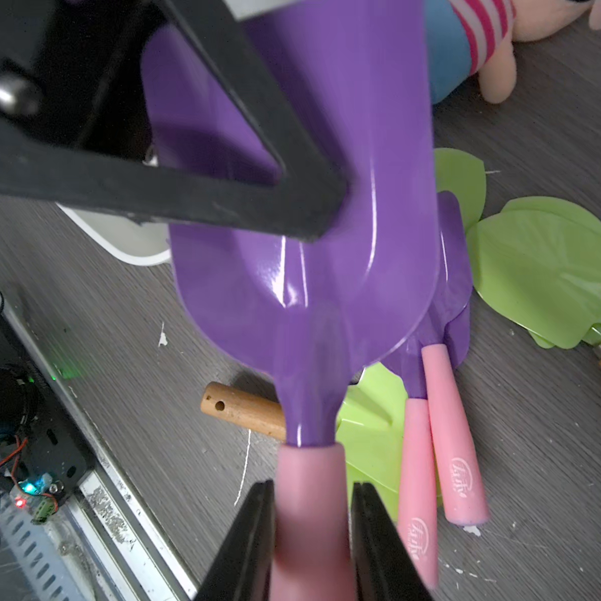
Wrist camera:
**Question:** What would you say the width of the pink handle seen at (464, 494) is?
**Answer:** 2.2 cm.

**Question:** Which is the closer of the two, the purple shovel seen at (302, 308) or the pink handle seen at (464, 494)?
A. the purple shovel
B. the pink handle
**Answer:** A.

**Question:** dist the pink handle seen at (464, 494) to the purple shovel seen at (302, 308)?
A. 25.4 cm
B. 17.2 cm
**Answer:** B.

